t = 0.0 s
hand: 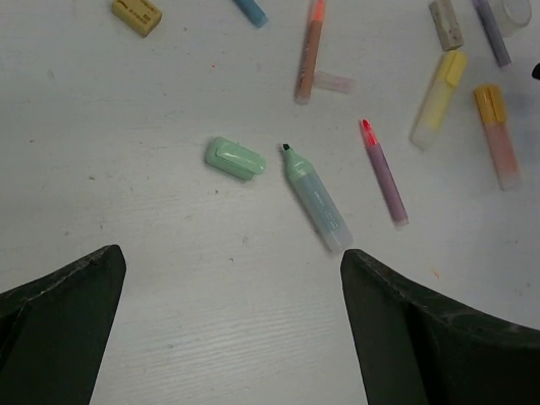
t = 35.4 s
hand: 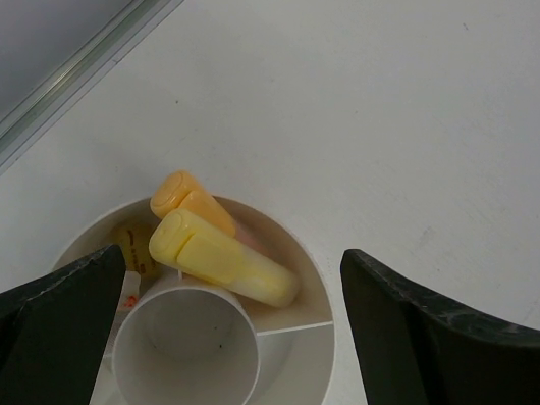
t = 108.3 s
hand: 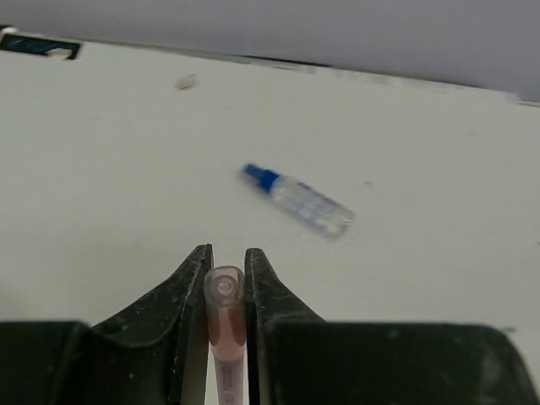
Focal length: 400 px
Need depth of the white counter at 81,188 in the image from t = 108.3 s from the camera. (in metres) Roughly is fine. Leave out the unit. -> 0.43
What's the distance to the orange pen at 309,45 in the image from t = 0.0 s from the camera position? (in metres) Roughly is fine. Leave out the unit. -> 0.37
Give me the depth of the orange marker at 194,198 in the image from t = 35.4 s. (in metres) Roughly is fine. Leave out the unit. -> 0.17
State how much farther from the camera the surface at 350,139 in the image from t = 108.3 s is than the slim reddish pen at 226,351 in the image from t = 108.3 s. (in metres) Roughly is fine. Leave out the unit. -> 0.38
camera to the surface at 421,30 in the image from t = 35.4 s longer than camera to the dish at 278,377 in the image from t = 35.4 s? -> Yes
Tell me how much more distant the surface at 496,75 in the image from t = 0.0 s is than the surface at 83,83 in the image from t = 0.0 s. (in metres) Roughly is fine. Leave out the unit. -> 0.18
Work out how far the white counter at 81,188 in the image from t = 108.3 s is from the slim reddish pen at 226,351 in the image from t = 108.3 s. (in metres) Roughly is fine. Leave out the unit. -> 0.36
